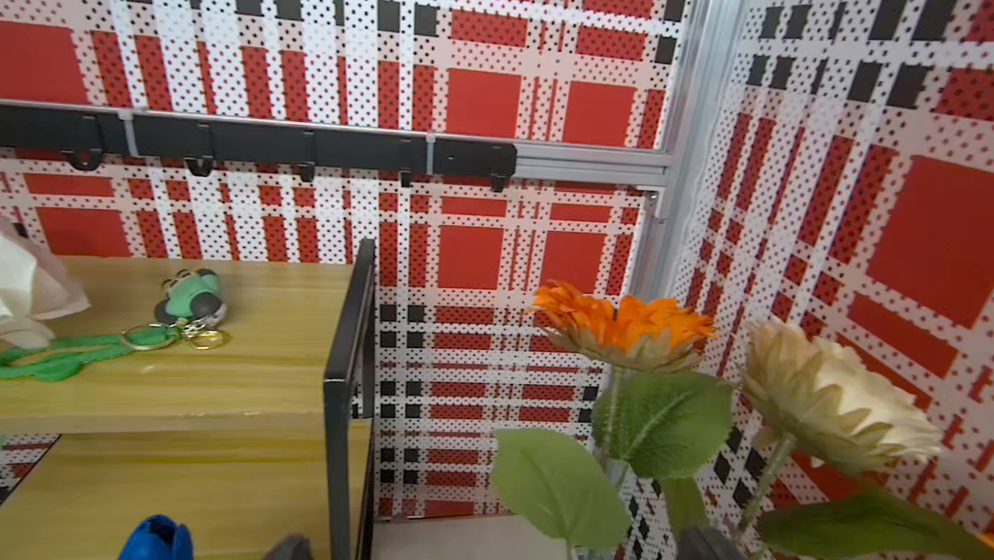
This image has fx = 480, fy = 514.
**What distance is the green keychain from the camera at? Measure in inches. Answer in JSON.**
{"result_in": 13.2}

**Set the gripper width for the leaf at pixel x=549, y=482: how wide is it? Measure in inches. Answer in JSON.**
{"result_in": 1.9}

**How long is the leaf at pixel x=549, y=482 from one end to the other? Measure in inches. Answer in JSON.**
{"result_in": 3.3}

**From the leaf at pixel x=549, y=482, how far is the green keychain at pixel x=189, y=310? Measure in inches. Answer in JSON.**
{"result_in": 10.5}

